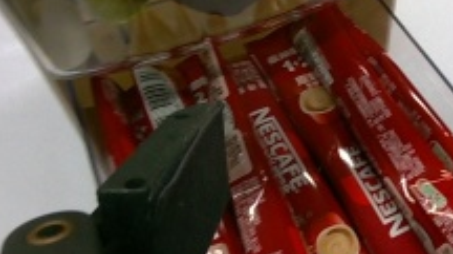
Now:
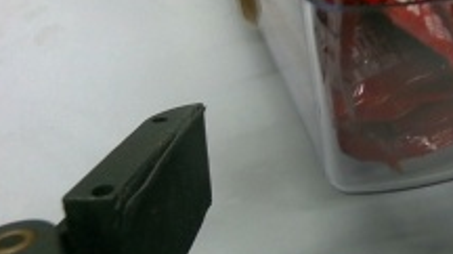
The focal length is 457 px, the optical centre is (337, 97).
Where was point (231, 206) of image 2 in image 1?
out of view
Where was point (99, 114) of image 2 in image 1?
out of view
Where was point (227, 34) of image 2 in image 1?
hidden
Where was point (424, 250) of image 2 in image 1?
out of view
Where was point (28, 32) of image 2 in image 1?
out of view
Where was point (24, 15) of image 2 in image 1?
out of view
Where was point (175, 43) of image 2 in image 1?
hidden
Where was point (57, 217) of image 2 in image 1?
out of view
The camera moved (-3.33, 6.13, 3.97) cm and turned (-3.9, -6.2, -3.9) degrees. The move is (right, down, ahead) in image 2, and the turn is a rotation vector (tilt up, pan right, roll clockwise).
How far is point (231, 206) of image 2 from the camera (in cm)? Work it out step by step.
In image 1: out of view, so can't triangulate
Depth by eye ≈ 13.8 cm
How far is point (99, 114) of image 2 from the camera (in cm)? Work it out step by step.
In image 1: out of view, so can't triangulate
Depth by eye ≈ 16.4 cm
